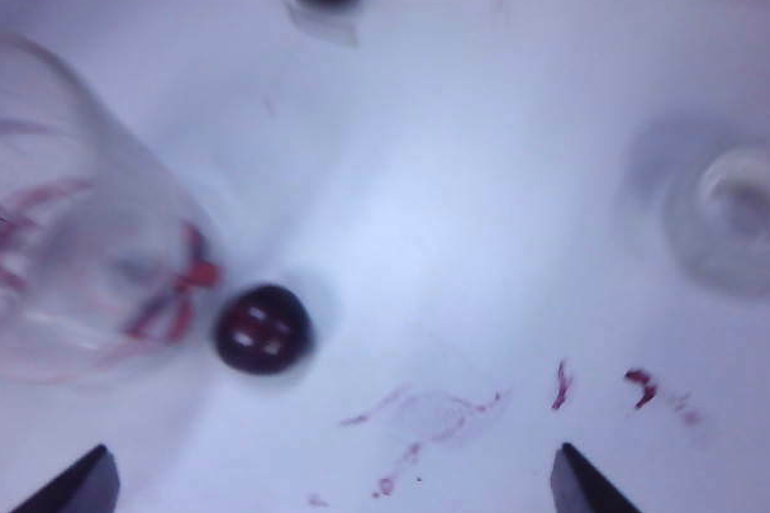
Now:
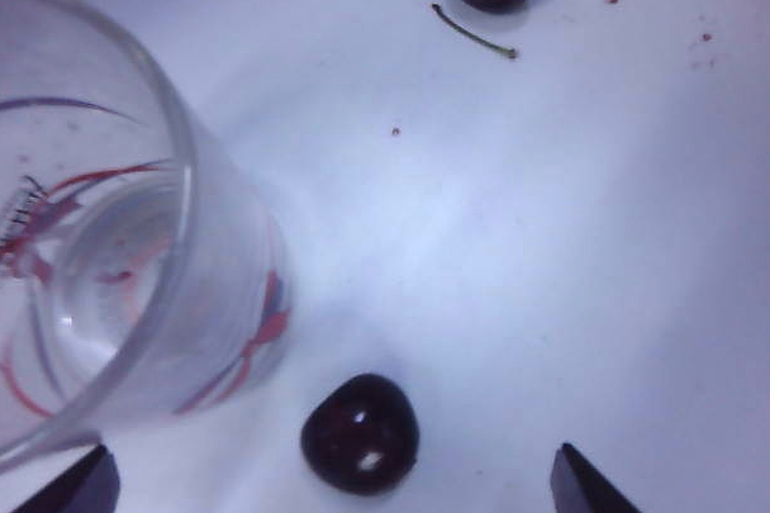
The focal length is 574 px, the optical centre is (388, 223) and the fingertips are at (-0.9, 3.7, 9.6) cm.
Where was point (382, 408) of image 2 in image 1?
[279, 309]
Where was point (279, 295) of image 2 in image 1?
[204, 248]
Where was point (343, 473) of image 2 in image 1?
[250, 359]
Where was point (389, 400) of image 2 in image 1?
[283, 302]
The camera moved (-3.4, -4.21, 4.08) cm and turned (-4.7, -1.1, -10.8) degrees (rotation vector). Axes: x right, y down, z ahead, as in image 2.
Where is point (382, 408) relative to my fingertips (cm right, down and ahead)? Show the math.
Same point in image 1: (279, 309)
Lens distortion: small
Without the rotation = (279, 309) rotated by (4.7, 1.1, 10.8) degrees = (281, 241)
Parallax in y = 241 - 408 = -167 px
Pixels from centre = 241 - 223 = 18 px
Depth = (focal length · move down - pixels from centre · move ahead) / parallax = (574 · (-4.21) - 18 · 4.08) / (-167) = (-2416.54 - 73.44) / (-167) = -2489.98 / (-167) = 14.9 cm
Right of the camera = (x - centre x) · depth / focal length = (382 - 388) · 14.9 / 574 = -0.2 cm
Down from the camera = (y - centre y) · depth / focal length = (408 - 223) · 14.9 / 574 = 4.8 cm
Offset = (right, down, depth) - fingertips = (-0.2, 4.8, 14.9) - (-0.9, 3.7, 9.6) = (0.7, 1.1, 5.3) cm
Between the fingers? no
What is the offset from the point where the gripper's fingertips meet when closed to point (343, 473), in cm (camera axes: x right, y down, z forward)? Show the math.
Same point in image 1: (250, 359)
Lens distortion: small
Without the rotation = (250, 359) rotated by (4.7, 1.1, 10.8) degrees = (245, 283)
Parallax in y = 283 - 473 = -190 px
Pixels from centre = 283 - 223 = 60 px
Depth = (focal length · move down - pixels from centre · move ahead) / parallax = (574 · (-4.21) - 60 · 4.08) / (-190) = (-2416.54 - 244.8) / (-190) = -2661.34 / (-190) = 14.0 cm
Right of the camera = (x - centre x) · depth / focal length = (343 - 388) · 14.0 / 574 = -1.1 cm
Down from the camera = (y - centre y) · depth / focal length = (473 - 223) · 14.0 / 574 = 6.1 cm
Offset = (right, down, depth) - fingertips = (-1.1, 6.1, 14.0) - (-0.9, 3.7, 9.6) = (-0.2, 2.4, 4.4) cm
Between the fingers? no
